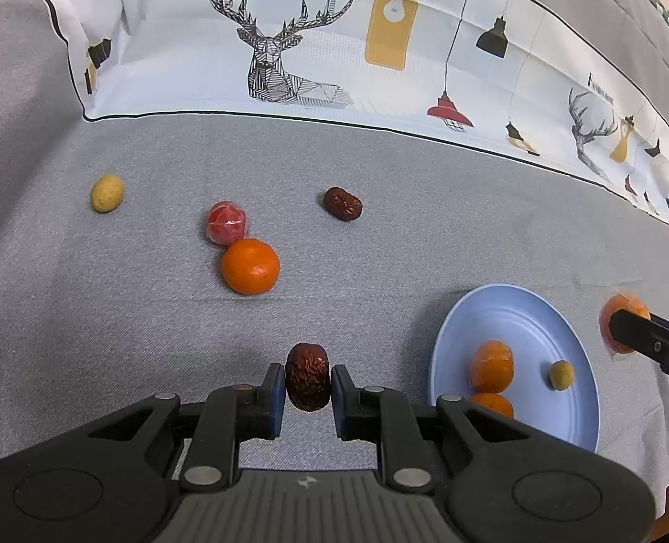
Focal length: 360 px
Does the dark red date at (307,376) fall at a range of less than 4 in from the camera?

no

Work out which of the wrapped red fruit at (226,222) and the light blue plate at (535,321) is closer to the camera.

the wrapped red fruit

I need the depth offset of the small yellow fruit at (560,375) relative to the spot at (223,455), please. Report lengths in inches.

approximately 7.6 in

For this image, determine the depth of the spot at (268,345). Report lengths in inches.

approximately 8.6 in

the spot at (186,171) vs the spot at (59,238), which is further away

the spot at (186,171)

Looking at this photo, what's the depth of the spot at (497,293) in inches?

approximately 10.9 in

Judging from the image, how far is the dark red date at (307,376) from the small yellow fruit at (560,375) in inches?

approximately 9.7 in

